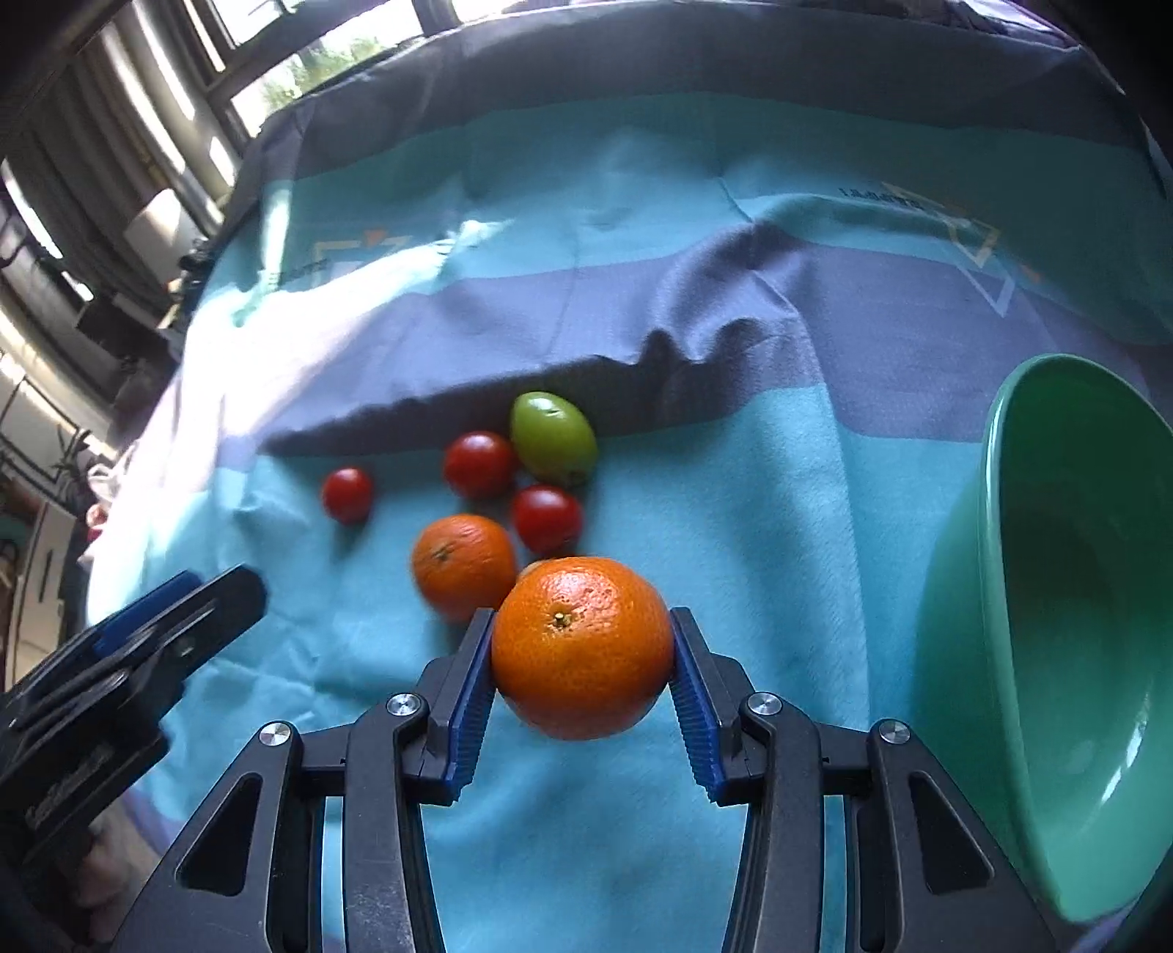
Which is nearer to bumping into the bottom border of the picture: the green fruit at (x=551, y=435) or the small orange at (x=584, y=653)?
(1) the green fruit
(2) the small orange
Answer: 2
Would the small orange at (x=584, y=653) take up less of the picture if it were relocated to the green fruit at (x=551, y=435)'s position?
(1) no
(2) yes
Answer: 2
